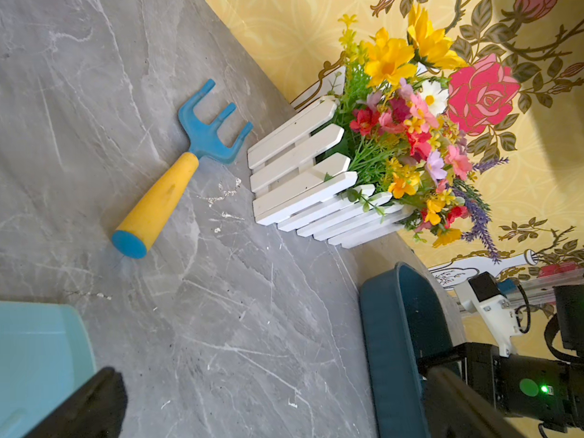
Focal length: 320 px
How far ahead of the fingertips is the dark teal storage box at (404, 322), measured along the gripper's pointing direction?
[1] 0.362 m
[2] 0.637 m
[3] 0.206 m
3
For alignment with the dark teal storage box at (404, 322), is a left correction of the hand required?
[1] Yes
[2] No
2
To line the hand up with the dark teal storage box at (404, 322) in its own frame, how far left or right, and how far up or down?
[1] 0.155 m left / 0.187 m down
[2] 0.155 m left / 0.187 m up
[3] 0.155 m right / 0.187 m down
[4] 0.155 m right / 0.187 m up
3
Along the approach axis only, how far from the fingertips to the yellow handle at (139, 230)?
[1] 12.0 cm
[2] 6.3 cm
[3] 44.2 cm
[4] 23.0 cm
1
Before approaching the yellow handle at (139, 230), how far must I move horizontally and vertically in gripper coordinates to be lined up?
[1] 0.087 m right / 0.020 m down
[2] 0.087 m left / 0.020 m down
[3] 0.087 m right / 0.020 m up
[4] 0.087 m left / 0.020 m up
2
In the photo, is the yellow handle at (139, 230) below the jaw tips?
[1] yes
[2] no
2
